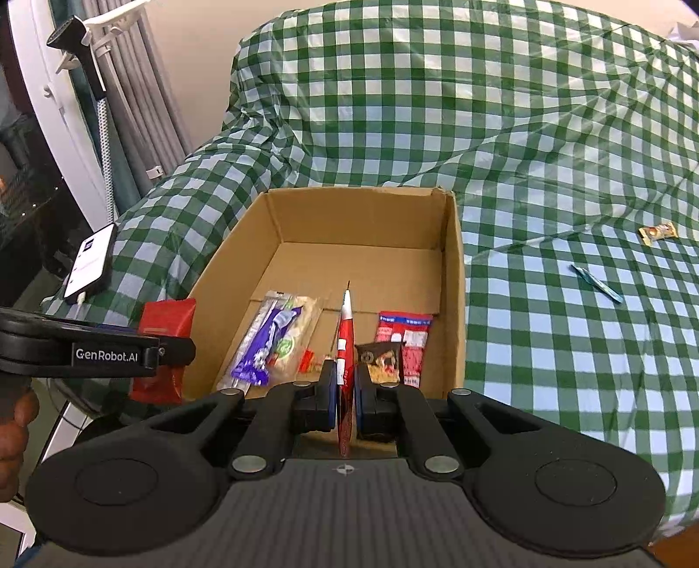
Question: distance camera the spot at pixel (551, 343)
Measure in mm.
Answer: 362 millimetres.

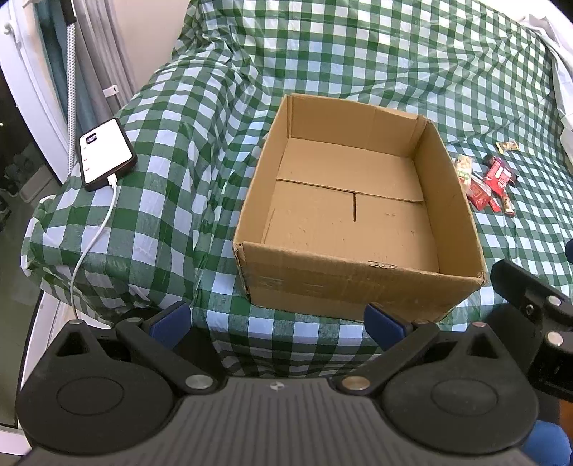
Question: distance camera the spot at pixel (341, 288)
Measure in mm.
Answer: 272 millimetres.

